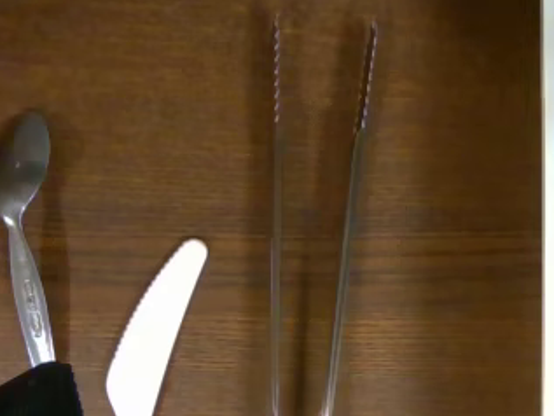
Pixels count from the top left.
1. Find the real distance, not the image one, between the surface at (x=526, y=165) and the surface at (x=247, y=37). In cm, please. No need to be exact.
14 centimeters
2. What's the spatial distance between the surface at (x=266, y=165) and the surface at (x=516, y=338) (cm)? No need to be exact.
13 centimeters
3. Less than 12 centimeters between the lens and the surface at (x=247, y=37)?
no
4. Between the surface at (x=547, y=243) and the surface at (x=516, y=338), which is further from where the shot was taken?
the surface at (x=516, y=338)
